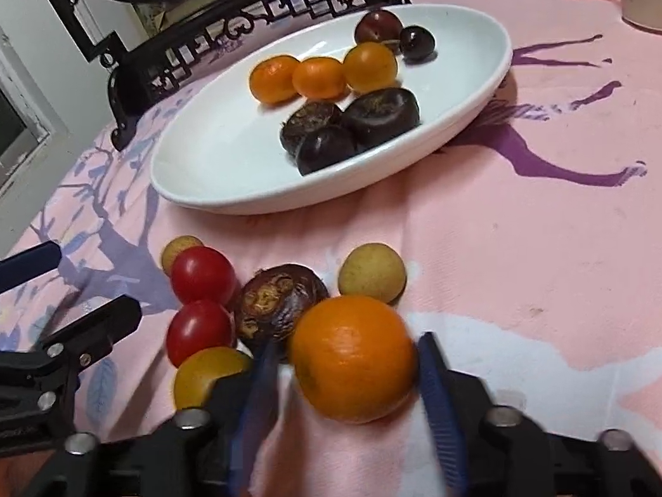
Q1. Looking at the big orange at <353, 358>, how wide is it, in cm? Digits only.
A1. 3.7

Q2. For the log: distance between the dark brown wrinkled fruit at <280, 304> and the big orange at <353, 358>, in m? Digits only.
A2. 0.048

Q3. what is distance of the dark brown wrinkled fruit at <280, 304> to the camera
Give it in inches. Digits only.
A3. 5.6

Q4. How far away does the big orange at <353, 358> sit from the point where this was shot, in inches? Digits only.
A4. 4.1

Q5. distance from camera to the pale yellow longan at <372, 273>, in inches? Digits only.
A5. 5.5

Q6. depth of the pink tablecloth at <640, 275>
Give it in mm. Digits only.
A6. 116

